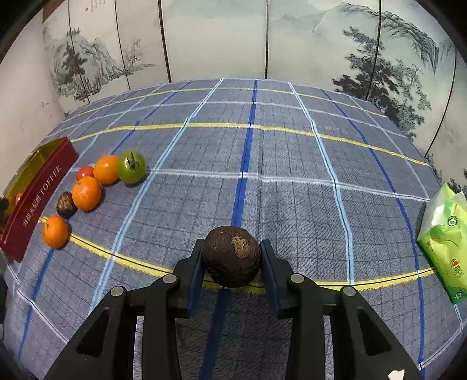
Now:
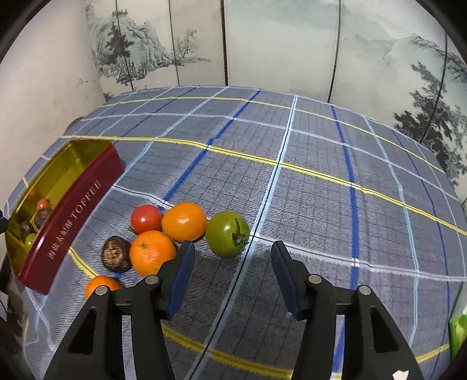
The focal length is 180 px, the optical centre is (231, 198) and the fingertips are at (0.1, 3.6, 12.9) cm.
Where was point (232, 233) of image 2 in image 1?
[128, 161]
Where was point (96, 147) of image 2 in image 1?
[56, 143]
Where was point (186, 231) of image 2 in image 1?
[107, 172]
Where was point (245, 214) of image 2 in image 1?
[151, 158]
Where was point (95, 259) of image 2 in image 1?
[54, 213]
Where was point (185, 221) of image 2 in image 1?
[106, 165]
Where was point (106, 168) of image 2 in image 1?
[64, 155]
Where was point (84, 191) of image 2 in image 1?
[49, 173]
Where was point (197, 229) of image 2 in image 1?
[114, 171]
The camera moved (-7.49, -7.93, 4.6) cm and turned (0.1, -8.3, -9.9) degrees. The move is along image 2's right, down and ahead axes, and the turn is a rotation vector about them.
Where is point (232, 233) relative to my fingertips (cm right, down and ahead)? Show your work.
Match in image 1: (128, 161)
Lens distortion: too large to triangulate
Estimated depth: about 12.8 cm
Right of the camera = (x - centre x) * depth / focal length = (232 - 231) * 12.8 / 180 = 0.1 cm
Down from the camera = (y - centre y) * depth / focal length = (233 - 198) * 12.8 / 180 = 2.5 cm
Offset = (right, down, depth) - fingertips = (0.1, 2.5, 12.8) - (0.1, 3.6, 12.9) = (0.0, -1.1, -0.1) cm
Between the fingers? maybe
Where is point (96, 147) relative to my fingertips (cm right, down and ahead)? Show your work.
Match in image 1: (56, 143)
Lens distortion: too large to triangulate
Estimated depth: about 22.1 cm
Right of the camera: about -21.9 cm
Down from the camera: about -8.3 cm
Offset = (right, down, depth) - fingertips = (-21.9, -8.3, 22.1) - (0.1, 3.6, 12.9) = (-22.0, -11.9, 9.2) cm
Between the fingers? no
